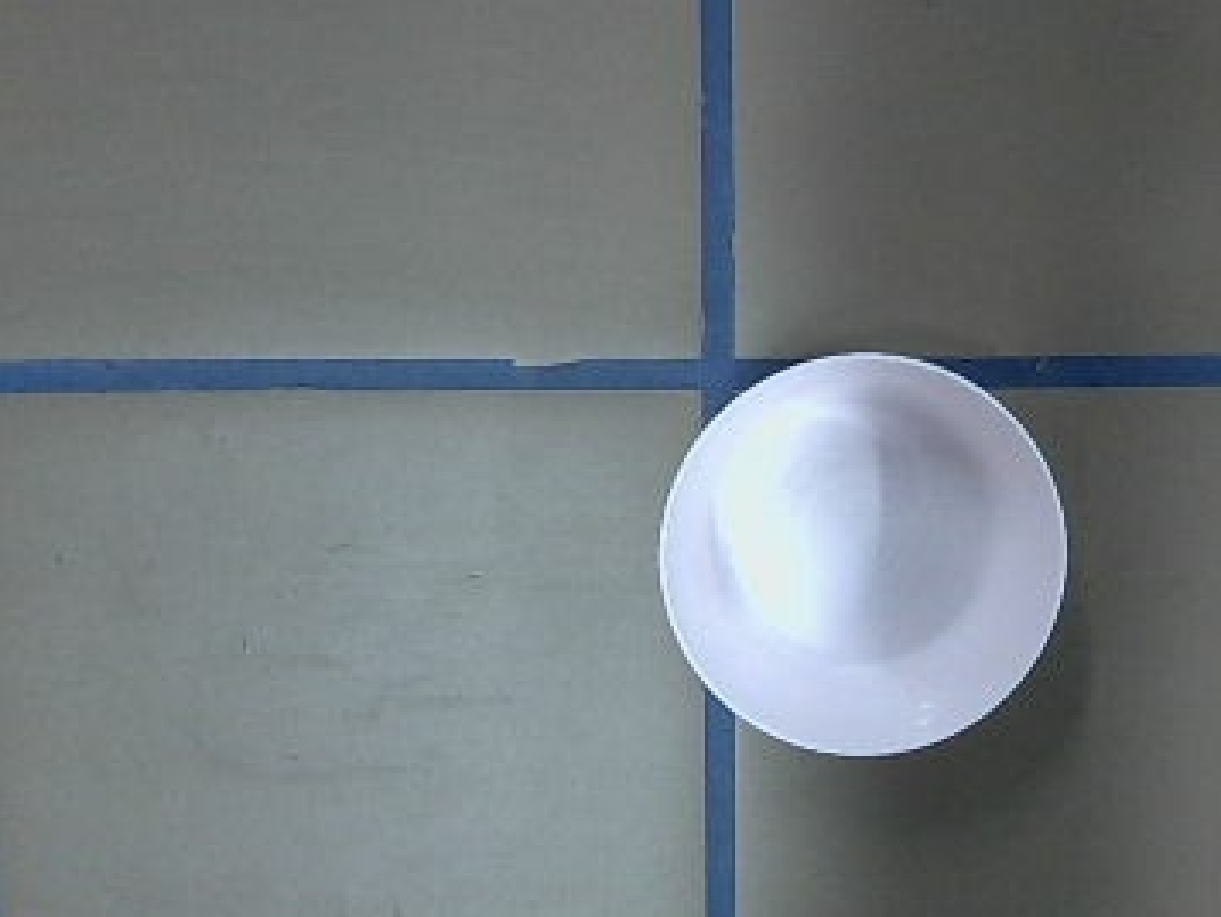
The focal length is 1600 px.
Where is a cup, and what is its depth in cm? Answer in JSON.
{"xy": [867, 532], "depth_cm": 50.8}
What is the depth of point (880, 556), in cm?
51.0
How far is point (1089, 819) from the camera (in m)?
0.530
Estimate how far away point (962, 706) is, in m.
0.478
